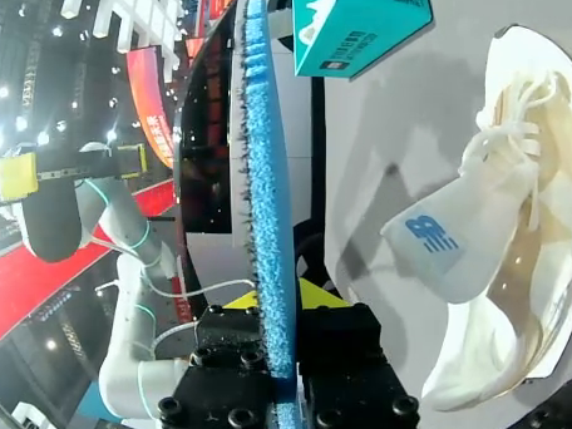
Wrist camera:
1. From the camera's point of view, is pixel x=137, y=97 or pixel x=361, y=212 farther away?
pixel x=137, y=97
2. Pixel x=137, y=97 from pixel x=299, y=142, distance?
403 centimeters
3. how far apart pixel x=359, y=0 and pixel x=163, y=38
657 centimeters
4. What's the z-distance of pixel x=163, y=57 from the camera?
477 centimeters
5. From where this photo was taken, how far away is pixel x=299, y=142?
257 centimeters
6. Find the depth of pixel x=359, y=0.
23 centimeters
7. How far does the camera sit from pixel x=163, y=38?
470 centimeters
